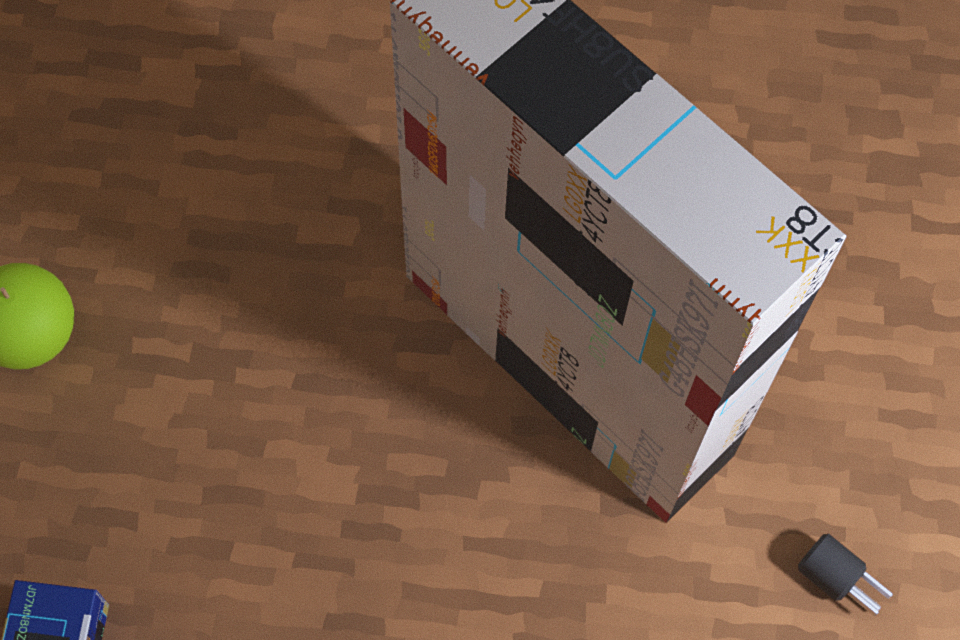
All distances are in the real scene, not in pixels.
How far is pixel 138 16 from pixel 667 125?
0.478m

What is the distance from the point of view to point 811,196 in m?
1.021

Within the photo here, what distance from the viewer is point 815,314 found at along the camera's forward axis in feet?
3.253

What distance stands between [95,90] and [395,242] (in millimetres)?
214

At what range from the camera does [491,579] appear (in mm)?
928

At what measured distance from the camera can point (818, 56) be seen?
1059 mm

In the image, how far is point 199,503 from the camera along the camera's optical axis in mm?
942

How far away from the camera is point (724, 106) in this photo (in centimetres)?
104.4

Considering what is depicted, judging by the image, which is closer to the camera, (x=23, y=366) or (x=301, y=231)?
(x=23, y=366)

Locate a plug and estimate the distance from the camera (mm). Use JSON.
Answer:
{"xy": [839, 572], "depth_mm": 903}

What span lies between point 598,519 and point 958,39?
39.4cm

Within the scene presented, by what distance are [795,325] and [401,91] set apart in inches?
8.38

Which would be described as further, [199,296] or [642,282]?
[199,296]

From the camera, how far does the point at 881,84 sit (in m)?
1.052

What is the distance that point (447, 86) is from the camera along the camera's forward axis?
0.741 m

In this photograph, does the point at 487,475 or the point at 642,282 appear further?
the point at 487,475

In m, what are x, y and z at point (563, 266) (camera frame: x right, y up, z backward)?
(0.039, 0.025, -0.785)

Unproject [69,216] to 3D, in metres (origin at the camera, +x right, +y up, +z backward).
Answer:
(-0.247, 0.062, -1.008)
